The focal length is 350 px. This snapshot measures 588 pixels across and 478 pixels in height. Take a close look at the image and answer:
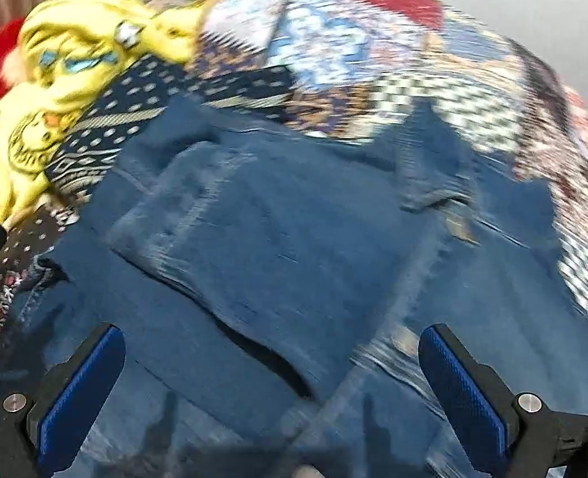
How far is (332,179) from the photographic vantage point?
0.264 metres

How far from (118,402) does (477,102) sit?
1.524ft

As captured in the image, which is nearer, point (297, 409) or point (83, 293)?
point (297, 409)

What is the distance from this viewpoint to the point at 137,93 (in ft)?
1.142

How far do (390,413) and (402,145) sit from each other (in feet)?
0.662

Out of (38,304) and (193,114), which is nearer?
(38,304)

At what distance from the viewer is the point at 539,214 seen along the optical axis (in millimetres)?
258

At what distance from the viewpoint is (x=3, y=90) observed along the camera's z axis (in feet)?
1.176

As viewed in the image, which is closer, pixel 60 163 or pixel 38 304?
pixel 38 304

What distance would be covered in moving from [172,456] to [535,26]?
149.3 cm

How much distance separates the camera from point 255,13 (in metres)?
0.432

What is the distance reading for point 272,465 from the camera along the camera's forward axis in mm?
152

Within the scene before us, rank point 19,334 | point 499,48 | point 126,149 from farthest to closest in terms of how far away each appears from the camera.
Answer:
1. point 499,48
2. point 126,149
3. point 19,334

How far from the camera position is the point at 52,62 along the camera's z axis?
336 mm

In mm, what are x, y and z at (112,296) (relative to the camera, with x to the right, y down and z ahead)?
(-121, 39, 208)

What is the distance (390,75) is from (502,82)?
165 millimetres

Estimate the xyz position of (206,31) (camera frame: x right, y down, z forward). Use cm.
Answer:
(-12.3, -30.1, 43.1)

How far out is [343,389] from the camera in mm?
181

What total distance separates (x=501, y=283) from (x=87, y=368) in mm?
262

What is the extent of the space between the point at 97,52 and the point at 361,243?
0.379 m

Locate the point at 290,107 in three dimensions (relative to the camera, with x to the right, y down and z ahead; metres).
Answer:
(-0.004, -0.167, 0.422)

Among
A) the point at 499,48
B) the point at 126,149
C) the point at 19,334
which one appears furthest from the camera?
the point at 499,48

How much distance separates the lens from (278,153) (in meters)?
0.277
